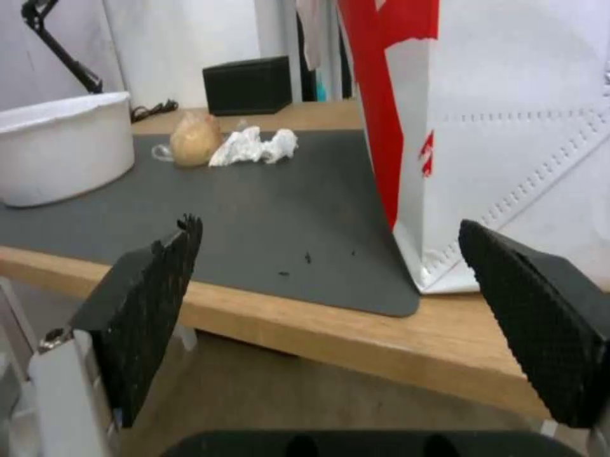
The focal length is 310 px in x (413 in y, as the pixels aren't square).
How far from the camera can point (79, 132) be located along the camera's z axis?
17.24 inches

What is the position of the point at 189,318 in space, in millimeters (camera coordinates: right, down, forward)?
(-101, 57, 268)

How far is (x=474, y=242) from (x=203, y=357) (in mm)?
1339

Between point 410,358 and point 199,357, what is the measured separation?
1.257 meters

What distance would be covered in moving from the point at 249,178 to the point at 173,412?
945mm

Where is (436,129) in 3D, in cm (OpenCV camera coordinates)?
(8.4, -4.9, 19.9)

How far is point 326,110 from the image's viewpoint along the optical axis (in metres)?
0.738

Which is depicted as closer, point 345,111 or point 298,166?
point 298,166

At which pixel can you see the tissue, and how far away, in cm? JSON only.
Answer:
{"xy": [255, 146], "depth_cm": 50.4}

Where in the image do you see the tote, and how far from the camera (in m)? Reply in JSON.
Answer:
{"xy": [508, 126], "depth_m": 0.186}

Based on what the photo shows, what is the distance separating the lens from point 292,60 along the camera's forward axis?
1053 mm

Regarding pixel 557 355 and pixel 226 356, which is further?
pixel 226 356

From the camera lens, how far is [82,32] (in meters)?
1.005

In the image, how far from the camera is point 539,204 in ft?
0.627

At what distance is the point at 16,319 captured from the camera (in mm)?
953

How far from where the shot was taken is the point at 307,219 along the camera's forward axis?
0.357 metres

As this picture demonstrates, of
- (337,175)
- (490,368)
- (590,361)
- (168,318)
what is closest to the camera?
(590,361)

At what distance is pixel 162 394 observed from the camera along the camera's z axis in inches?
46.28

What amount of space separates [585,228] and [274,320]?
211mm
